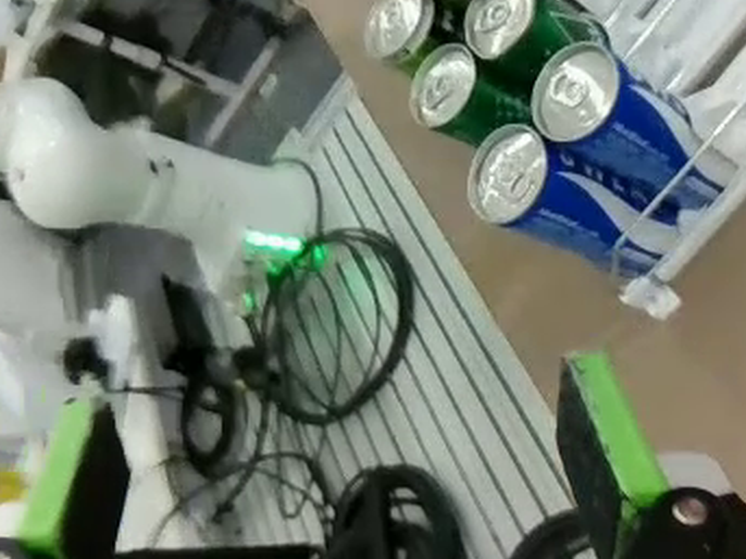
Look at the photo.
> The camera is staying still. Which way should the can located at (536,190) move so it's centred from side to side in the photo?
Left
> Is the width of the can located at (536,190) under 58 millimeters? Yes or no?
Yes
